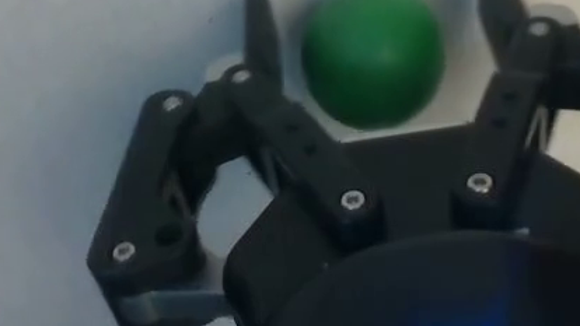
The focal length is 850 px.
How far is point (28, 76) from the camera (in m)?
0.282
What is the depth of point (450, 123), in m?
0.297
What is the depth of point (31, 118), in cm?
29.2
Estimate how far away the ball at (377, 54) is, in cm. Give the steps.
Real size ≈ 4.2 cm
Opposite edges: (302, 61), (444, 49)
Size in pixels = sqrt((444 - 302)^2 + (61 - 49)^2) = 143 px
Depth = focal length * real size / size in pixels = 850 * 4.2 / 143 = 25.0 cm
